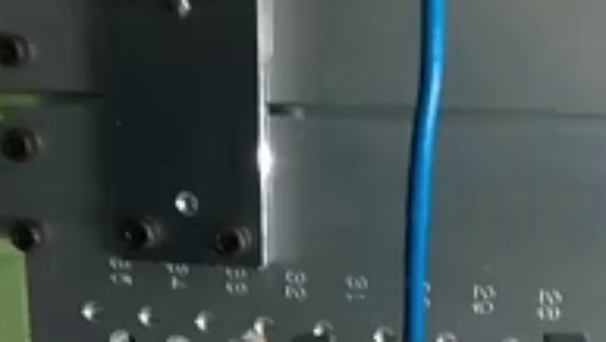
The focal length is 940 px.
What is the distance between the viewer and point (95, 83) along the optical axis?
309mm

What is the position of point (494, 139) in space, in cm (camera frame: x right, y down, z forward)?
(5.5, -0.9, 27.2)

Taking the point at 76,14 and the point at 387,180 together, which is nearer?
the point at 387,180

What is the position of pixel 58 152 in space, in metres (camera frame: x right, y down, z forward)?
(-0.078, -0.005, 0.318)

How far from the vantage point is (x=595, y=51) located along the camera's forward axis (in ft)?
0.850

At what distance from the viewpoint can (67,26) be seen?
0.310 meters

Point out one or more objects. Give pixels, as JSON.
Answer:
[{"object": "blue cable", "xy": [428, 130]}]

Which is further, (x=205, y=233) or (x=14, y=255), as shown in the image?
(x=14, y=255)

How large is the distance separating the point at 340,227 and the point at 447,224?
1.32 inches

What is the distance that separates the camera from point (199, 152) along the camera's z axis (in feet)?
0.977

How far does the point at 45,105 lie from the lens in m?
0.317

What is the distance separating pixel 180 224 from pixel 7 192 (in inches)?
2.47

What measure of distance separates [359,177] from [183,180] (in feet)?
0.182

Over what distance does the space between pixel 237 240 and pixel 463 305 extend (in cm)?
7.2

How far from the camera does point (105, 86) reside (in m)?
0.308

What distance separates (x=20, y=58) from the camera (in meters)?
0.314

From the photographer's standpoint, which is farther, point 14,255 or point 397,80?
point 14,255

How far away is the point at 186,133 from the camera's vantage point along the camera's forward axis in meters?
0.298
